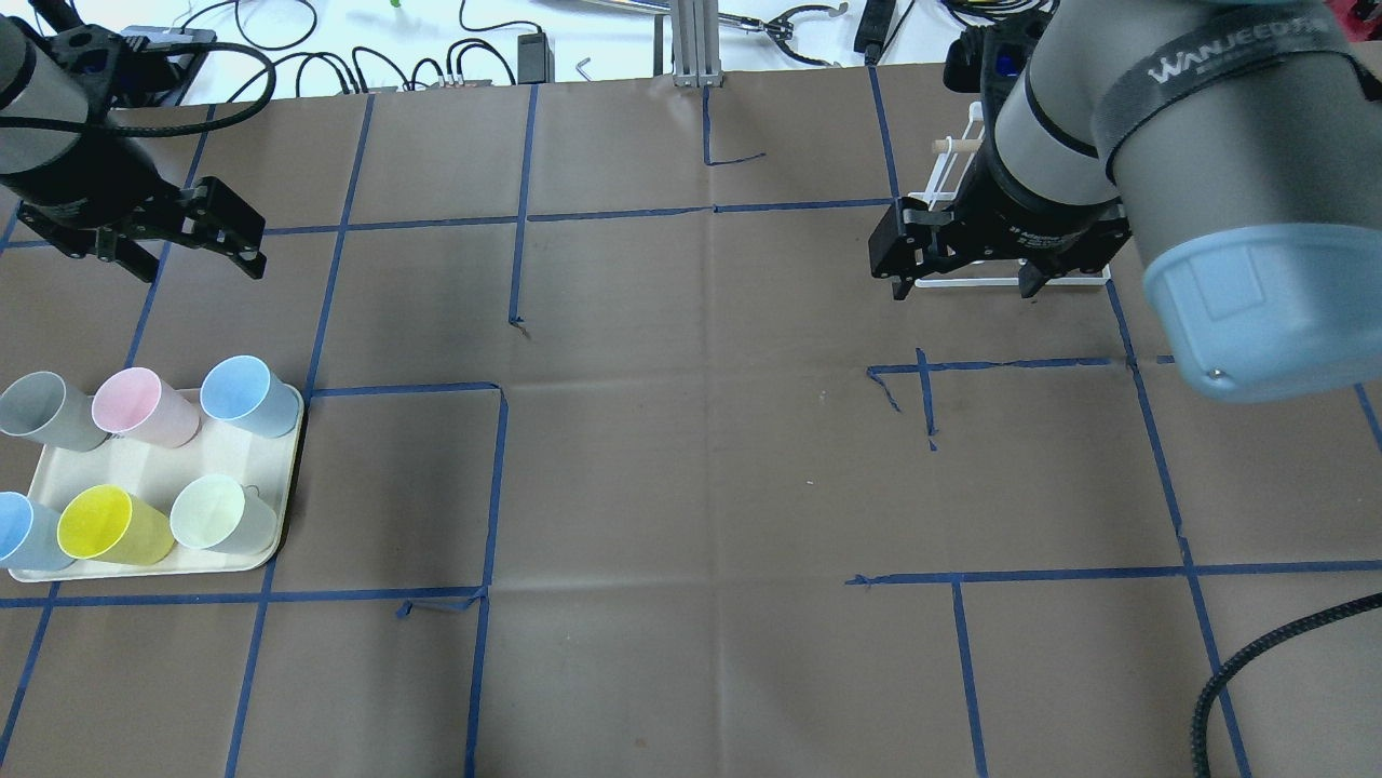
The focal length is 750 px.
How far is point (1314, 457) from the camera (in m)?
0.808
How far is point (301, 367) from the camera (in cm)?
91.7
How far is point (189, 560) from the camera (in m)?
0.827
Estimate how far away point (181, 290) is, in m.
0.982
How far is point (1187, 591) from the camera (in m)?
0.760
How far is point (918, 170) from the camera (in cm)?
98.6
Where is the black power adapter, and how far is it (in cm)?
(536, 61), 120.3 cm
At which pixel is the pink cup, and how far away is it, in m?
(131, 403), 0.865 m
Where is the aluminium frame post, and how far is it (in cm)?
(698, 63), 103.2 cm
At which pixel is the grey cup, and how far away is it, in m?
(68, 424), 0.844 m
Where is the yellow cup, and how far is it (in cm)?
(100, 522), 80.6 cm
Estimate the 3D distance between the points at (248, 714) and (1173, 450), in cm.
100.8
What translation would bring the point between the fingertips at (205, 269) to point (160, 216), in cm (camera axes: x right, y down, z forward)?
2.3, -2.4, -8.6
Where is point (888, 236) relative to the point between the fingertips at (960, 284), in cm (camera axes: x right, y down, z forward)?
-7.2, -2.0, -7.5
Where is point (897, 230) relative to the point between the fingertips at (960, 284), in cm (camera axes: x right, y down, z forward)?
-7.0, -2.0, -9.1
